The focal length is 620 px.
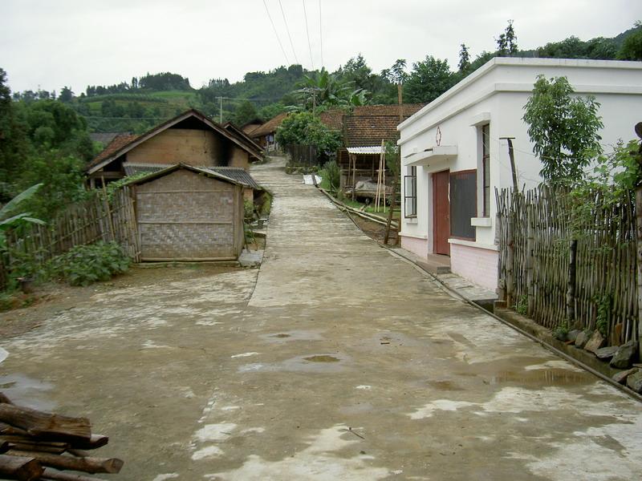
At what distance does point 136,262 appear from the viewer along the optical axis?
13.9 metres

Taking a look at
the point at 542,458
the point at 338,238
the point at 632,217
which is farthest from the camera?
the point at 338,238

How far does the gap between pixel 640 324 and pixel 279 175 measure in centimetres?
3208

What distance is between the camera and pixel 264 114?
6450 centimetres

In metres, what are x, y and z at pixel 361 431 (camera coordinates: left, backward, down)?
(-0.29, -4.36, 1.35)

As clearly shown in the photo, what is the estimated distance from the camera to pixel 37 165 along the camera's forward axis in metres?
13.4

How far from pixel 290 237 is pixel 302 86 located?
36017mm

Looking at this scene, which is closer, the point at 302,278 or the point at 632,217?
the point at 632,217

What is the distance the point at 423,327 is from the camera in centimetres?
809

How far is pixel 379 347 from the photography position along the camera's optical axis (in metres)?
7.02

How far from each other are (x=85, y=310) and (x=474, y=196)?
23.1ft

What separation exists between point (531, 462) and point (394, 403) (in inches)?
55.7

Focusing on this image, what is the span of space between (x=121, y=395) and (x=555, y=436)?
3.51m

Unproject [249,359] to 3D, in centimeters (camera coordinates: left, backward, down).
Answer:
(75, -650, 125)

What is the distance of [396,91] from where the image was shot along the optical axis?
53000mm

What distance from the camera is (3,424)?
3.49 meters

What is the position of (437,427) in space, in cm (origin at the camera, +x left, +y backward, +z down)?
(-83, -442, 134)

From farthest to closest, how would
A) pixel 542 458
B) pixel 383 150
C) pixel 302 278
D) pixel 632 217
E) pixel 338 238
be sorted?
pixel 383 150 > pixel 338 238 > pixel 302 278 > pixel 632 217 > pixel 542 458

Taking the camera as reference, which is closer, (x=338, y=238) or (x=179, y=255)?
(x=179, y=255)

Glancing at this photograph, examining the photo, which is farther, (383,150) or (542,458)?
(383,150)

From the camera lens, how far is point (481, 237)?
10.9m

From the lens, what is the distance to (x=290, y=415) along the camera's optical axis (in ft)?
15.5

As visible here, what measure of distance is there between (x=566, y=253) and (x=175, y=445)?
15.4ft
